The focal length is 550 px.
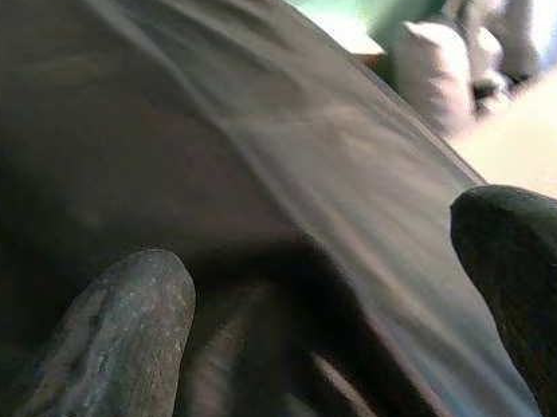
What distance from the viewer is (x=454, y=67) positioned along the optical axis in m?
0.930

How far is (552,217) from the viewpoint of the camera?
80mm

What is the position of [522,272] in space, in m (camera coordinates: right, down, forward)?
(0.036, 0.009, 0.081)

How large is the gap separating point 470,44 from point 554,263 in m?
0.963

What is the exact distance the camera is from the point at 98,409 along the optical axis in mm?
63

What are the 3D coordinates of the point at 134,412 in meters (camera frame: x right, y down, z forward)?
(-0.018, 0.026, 0.070)

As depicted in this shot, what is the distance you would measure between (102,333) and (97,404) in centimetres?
1.0

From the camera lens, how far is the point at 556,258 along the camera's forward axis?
0.074 meters

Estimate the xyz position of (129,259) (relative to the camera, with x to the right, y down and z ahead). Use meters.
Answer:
(-0.025, 0.009, 0.092)

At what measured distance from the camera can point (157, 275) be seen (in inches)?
3.51

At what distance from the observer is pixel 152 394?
3.03 inches

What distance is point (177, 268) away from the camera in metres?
0.098

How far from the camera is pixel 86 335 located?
0.233ft

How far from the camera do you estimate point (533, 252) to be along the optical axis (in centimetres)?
7.8
